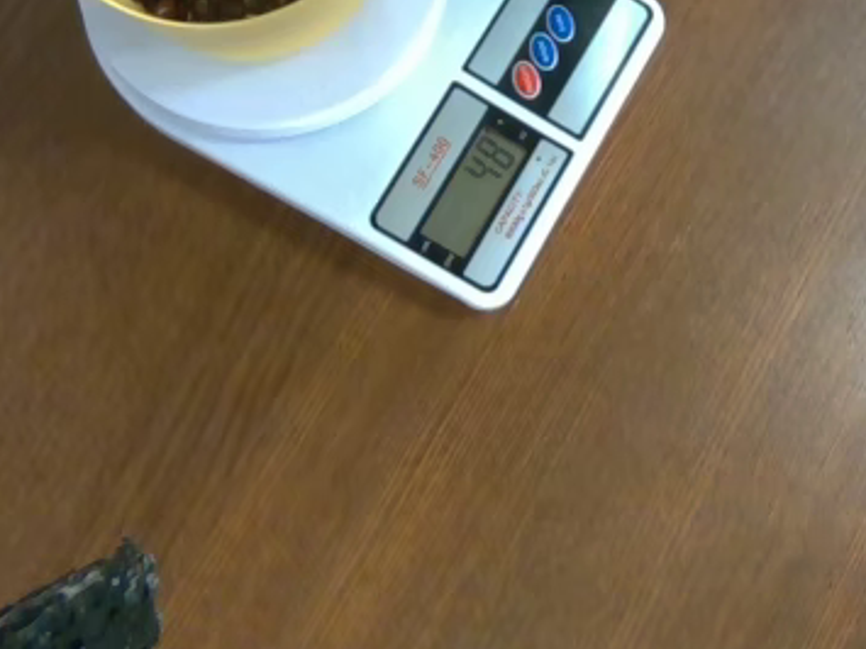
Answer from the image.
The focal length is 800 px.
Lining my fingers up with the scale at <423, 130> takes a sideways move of 4.4 cm left.
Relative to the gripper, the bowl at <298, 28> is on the left.
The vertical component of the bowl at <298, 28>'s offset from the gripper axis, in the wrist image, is 4.7 cm up.
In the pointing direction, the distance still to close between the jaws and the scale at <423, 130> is 24.3 cm.
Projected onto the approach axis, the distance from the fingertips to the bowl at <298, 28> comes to 21.6 cm.
